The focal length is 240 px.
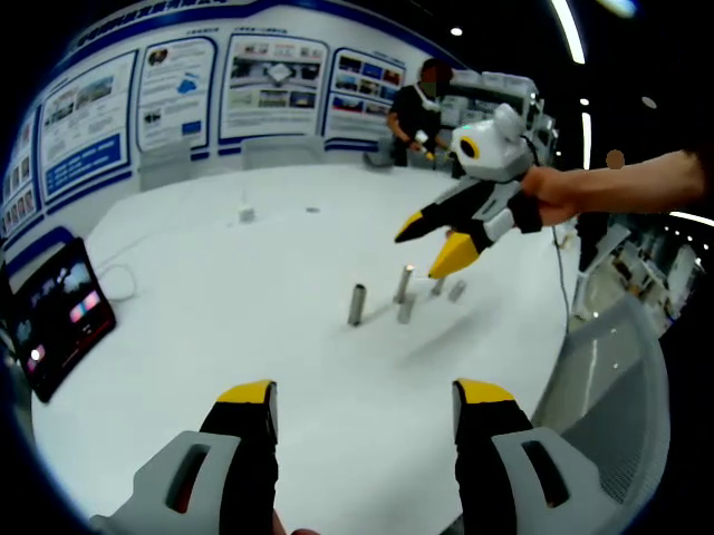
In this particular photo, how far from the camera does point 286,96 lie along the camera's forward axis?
160.4 cm

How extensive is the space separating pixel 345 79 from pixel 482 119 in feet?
4.956

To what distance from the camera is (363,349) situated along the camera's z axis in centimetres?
25.7

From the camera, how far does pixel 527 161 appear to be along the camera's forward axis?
0.181m

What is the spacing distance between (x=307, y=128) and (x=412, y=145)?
3.835 feet

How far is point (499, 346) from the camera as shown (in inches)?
11.07

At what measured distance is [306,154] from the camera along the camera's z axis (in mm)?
1043

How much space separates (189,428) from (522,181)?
0.407 metres

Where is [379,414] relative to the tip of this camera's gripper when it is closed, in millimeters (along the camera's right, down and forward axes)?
(14, 74, 79)

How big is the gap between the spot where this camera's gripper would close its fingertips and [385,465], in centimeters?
11.3

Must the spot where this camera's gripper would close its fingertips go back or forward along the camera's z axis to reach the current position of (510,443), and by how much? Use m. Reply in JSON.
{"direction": "back", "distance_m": 0.066}

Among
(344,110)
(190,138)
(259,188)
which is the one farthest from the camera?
(344,110)

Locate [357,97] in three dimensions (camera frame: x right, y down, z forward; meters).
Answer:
(-0.040, -1.834, 1.976)

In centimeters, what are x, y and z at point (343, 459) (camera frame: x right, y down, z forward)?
(-1.5, 15.7, 15.3)

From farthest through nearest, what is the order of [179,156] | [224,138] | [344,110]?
1. [344,110]
2. [224,138]
3. [179,156]

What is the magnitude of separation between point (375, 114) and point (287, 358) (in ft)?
8.975

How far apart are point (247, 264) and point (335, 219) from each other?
0.831 ft

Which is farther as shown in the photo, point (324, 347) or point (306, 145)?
point (306, 145)

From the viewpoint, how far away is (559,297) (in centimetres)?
41.5

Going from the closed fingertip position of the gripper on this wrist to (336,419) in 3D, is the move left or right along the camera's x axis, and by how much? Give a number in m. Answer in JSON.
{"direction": "left", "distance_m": 0.026}

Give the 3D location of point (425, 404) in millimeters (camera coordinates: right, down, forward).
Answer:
(65, 132, 208)

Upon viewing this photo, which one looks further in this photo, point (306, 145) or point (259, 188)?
point (306, 145)

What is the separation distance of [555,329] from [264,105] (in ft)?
7.620

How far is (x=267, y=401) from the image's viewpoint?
0.080 meters

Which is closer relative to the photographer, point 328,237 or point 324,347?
point 324,347

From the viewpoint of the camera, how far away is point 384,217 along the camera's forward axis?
0.592 metres

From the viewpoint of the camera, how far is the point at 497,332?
30.3cm
